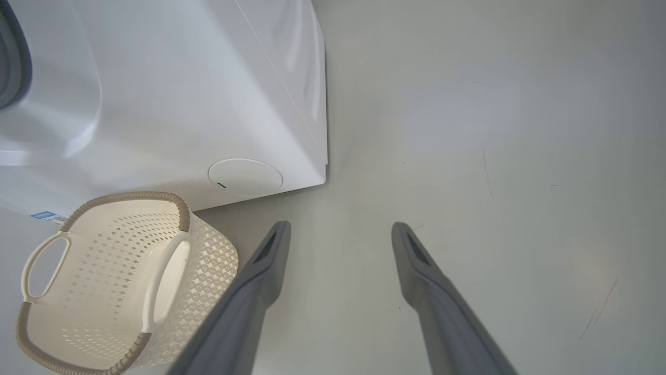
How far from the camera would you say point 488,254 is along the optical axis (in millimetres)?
306

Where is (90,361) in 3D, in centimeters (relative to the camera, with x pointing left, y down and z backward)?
(31.7, 22.8, -31.0)

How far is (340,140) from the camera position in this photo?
1.524 feet

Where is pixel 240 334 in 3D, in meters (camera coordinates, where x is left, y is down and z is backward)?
(0.021, 0.033, -0.056)

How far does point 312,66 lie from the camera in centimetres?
44.6

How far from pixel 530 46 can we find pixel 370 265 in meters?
0.459

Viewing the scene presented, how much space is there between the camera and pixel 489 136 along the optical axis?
1.234ft

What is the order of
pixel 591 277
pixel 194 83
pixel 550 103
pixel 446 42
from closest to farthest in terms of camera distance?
pixel 194 83 < pixel 591 277 < pixel 550 103 < pixel 446 42

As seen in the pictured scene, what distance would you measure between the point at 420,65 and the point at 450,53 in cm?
5.7

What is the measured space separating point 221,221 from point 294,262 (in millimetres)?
178

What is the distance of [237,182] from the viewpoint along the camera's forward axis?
1.287ft

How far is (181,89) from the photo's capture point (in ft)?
0.784

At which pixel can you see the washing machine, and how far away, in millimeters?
[208,103], 256 millimeters

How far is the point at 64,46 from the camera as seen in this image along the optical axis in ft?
0.681

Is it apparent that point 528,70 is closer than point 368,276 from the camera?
No

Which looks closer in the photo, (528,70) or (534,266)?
(534,266)

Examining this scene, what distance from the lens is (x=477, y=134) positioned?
383 mm

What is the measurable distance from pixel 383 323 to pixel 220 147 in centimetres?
29.5
